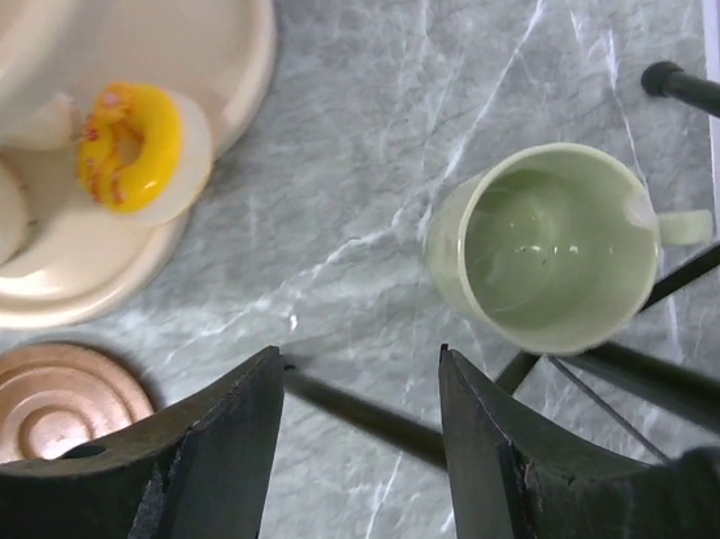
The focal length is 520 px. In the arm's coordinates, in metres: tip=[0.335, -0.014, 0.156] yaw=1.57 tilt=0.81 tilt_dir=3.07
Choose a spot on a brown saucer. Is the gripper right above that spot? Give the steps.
Brown saucer: at (46, 398)
Spot straight below the gripper: (352, 311)
Gap right in the image ≈ -0.165 m
Gap up in the image ≈ -0.045 m
Image right, in the arm's axes = (cos(yaw), sin(yaw)) = (cos(1.57), sin(1.57)) = (0.001, 1.000)
Image up, in the arm's axes = (-sin(yaw), cos(yaw)) = (-1.000, 0.001)
Move = gap right × image right + gap up × image up = -0.165 × (0.001, 1.000) + (-0.045) × (-1.000, 0.001) = (0.045, -0.165) m
New position = tip + move = (0.335, -0.014) + (0.045, -0.165) = (0.380, -0.179) m
Distance to move = √(0.045² + (-0.165)²) = 0.171 m
Lined up (within 0.02 m)? 0.171 ≥ 0.02, so no
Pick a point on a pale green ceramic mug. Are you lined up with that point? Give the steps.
Pale green ceramic mug: at (544, 245)
Spot straight below the gripper: (352, 311)
Gap right in the image ≈ 0.113 m
Gap up in the image ≈ 0.038 m
Image right, in the arm's axes = (cos(yaw), sin(yaw)) = (cos(1.57), sin(1.57)) = (0.001, 1.000)
Image up, in the arm's axes = (-sin(yaw), cos(yaw)) = (-1.000, 0.001)
Move = gap right × image right + gap up × image up = 0.113 × (0.001, 1.000) + 0.038 × (-1.000, 0.001) = (-0.038, 0.113) m
New position = tip + move = (0.335, -0.014) + (-0.038, 0.113) = (0.297, 0.099) m
Distance to move = √((-0.038)² + 0.113²) = 0.119 m
Lined up (within 0.02 m)? 0.119 ≥ 0.02, so no
